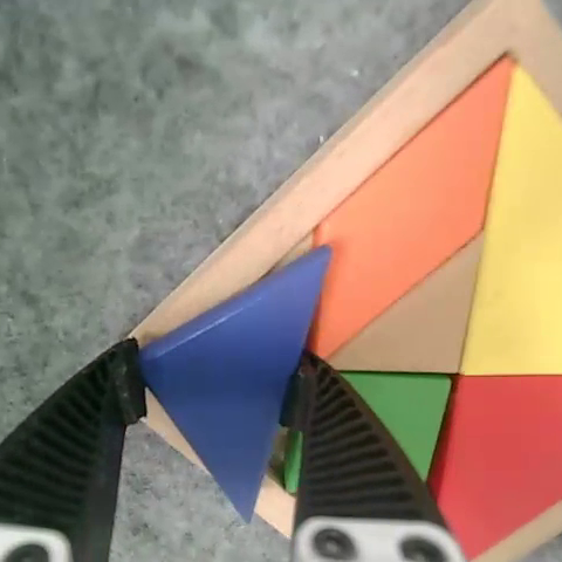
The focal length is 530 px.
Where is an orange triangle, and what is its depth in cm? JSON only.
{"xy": [413, 199], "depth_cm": 11.1}
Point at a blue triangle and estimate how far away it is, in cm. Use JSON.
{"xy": [232, 351], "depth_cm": 11.4}
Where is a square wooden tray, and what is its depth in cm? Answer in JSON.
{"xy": [390, 131], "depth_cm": 10.8}
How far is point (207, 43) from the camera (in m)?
0.109
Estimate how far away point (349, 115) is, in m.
0.114
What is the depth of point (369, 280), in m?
0.117
